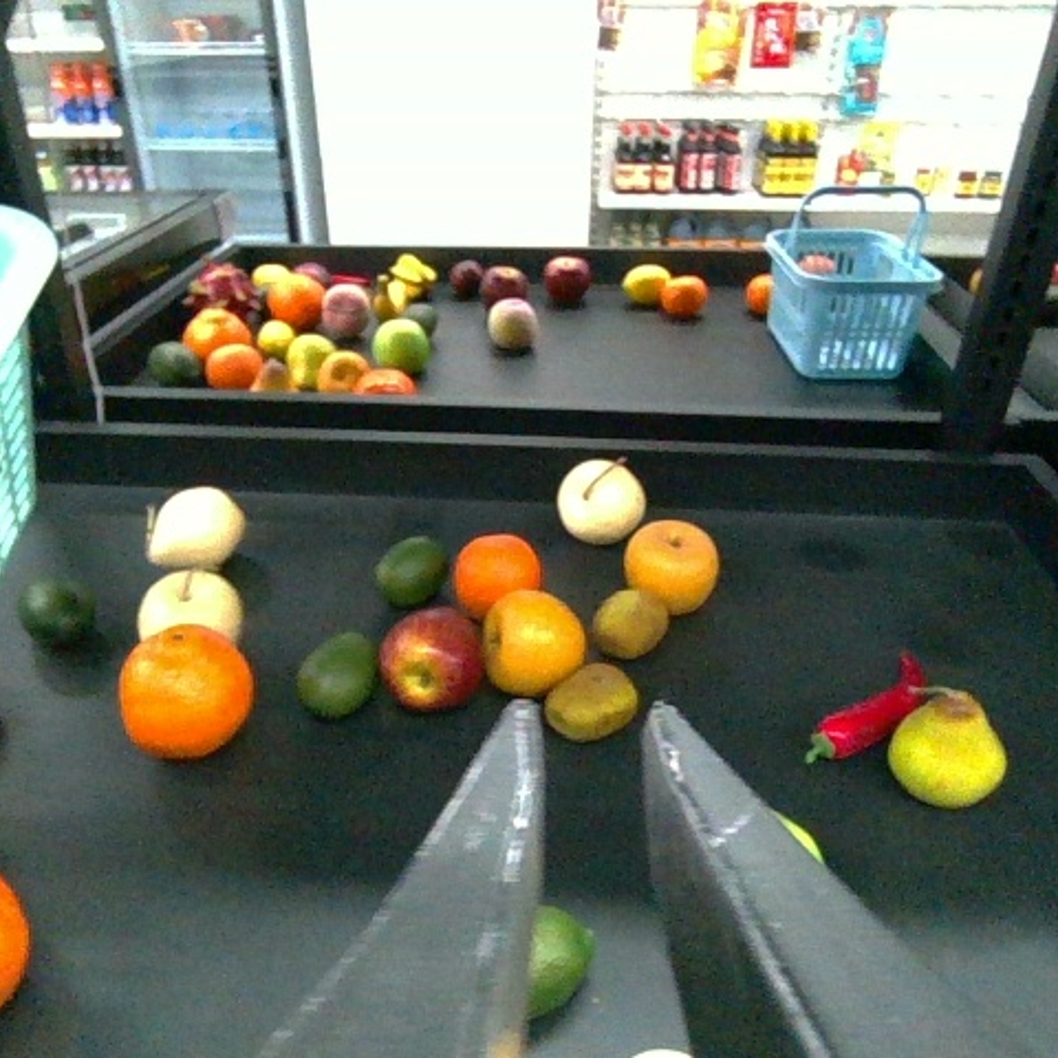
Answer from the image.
Which way, right or left in the camera's view, would the red chilli move if kicked on the side turned toward the red apple?
=> right
Making a two-panel strip of the lime and the red chilli arranged as they are in the photo, which panel goes on the right, the lime or the red chilli?
=> the red chilli
In a pixel editor, which arrow, right or left, would you hold to drag a marker placed on the pear over to the red apple?
=> left
Suppose you tipped the photo onto its side so its top edge faced right. Which of the lime or the red apple would sit nearer the left edge?
=> the lime
Scanning the photo bottom row first and moving up, which gets encountered earlier, the lime or the pear?
=> the lime
Suppose the image is cut in two down the middle and only the left piece is saved. Is the pear in the saved piece?
=> no
